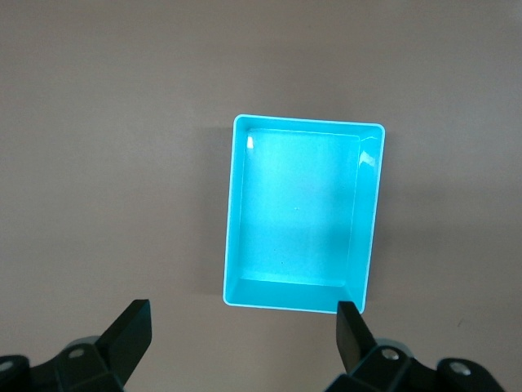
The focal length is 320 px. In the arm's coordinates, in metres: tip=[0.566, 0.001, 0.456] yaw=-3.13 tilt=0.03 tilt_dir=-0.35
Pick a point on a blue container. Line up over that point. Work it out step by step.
Blue container: at (232, 212)
Where the gripper would land: (265, 212)
Offset right in the picture: about -0.055 m
Offset up in the picture: about 0.010 m
Picture right, in the arm's axes = (cos(yaw), sin(yaw)) = (cos(-3.13), sin(-3.13)) = (-1.000, -0.012)
Picture up, in the arm's axes = (-sin(yaw), cos(yaw)) = (0.012, -1.000)
Move = offset right * picture right + offset up * picture up = -0.055 * (-1.000, -0.012) + 0.010 * (0.012, -1.000) = (0.055, -0.009) m
Target = tip + move = (0.566, 0.001) + (0.055, -0.009) = (0.621, -0.008) m
Distance to move = sqrt(0.055^2 + (-0.009)^2) = 0.056 m
Lined up to begin with (within 0.02 m)? 0.056 >= 0.02, so no
